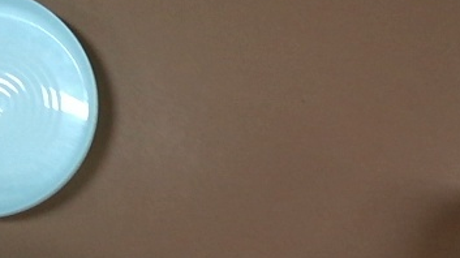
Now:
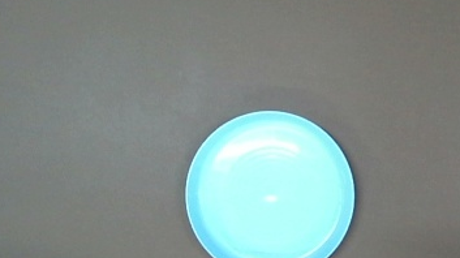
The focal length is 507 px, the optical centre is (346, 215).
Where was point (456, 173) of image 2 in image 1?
[246, 112]
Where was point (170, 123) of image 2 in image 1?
out of view
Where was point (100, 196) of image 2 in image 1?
out of view
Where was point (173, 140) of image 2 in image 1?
out of view
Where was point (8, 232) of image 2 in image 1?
out of view
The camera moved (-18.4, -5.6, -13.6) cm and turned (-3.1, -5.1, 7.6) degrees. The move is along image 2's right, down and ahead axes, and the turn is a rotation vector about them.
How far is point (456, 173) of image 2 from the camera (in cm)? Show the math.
In image 1: (246, 112)
Lens distortion: small
Without the rotation = (246, 112) rotated by (3.1, 5.1, -7.6) degrees = (277, 96)
Parallax in x = 277 - 456 = -179 px
Pixels from centre = 277 - 346 = -69 px
Depth = (focal length * move right - pixels from centre * move ahead) / parallax = (507 * (-18.4) - (-69) * (-13.6)) / (-179) = (-9328.8 - 938.4) / (-179) = -10267.2 / (-179) = 57.4 cm
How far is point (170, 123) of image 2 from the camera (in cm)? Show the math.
In image 1: out of view, so can't triangulate
Depth ~ 56.6 cm
